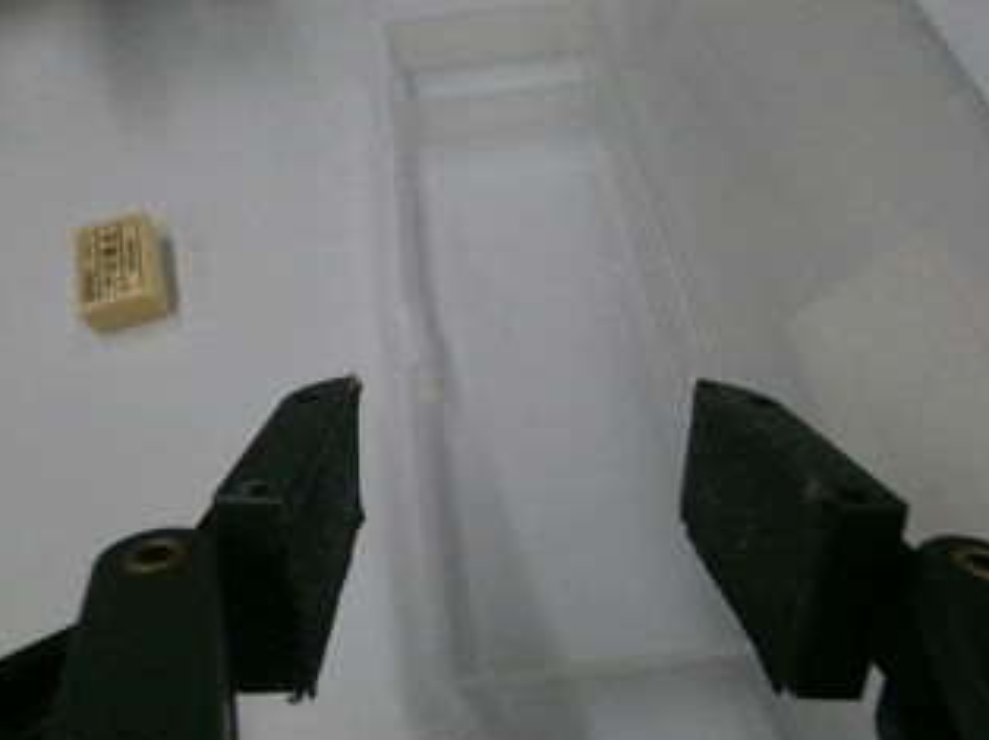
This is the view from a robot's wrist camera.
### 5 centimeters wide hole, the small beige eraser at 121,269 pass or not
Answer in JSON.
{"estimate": true}

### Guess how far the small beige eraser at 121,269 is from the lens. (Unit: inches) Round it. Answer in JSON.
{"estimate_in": 8}

